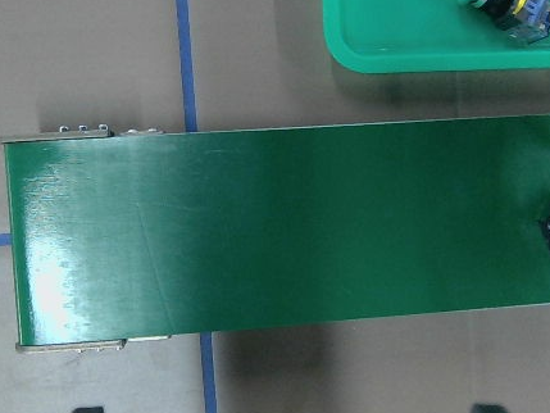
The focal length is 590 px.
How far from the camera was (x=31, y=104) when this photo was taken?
49.2 centimetres

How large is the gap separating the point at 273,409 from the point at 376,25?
35.1cm

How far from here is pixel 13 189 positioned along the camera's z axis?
0.423 m

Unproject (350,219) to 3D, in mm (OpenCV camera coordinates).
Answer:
(57, 10, 453)

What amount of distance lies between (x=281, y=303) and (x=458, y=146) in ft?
0.593

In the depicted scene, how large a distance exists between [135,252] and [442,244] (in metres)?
0.233

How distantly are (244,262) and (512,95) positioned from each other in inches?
11.55

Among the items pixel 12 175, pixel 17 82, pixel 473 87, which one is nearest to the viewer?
pixel 12 175

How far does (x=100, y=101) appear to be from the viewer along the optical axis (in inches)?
19.65

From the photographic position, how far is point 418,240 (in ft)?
1.509

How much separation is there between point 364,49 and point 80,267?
302 millimetres

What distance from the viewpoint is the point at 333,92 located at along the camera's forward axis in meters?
0.523

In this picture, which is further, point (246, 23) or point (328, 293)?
point (246, 23)

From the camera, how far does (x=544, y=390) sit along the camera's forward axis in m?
0.559

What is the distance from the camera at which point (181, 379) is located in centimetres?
51.7

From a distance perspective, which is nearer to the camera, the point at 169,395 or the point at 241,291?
the point at 241,291

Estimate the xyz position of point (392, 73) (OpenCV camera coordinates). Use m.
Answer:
(0.104, -0.118, 0.530)

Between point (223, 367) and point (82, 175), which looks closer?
point (82, 175)

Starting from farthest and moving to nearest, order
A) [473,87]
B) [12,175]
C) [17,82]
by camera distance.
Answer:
[473,87] > [17,82] > [12,175]

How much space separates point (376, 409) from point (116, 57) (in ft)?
1.266

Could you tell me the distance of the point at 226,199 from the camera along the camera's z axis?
441 millimetres

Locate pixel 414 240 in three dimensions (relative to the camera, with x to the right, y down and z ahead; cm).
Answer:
(10.6, 2.6, 45.9)

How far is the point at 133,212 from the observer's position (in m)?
0.433
